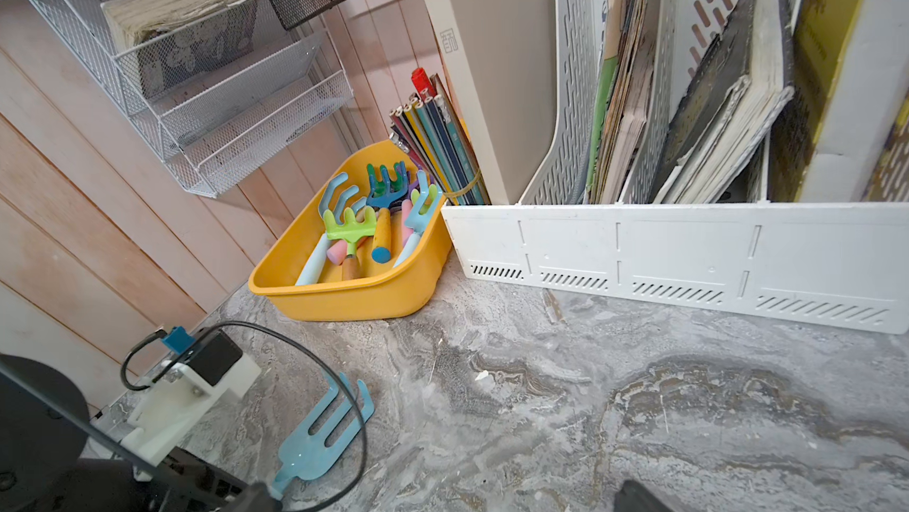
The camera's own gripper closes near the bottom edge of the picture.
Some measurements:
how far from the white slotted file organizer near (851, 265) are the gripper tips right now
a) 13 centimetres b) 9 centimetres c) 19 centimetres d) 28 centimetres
d
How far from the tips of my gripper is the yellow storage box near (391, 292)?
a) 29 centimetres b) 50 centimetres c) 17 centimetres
a
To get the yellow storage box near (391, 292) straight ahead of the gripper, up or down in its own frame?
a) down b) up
a
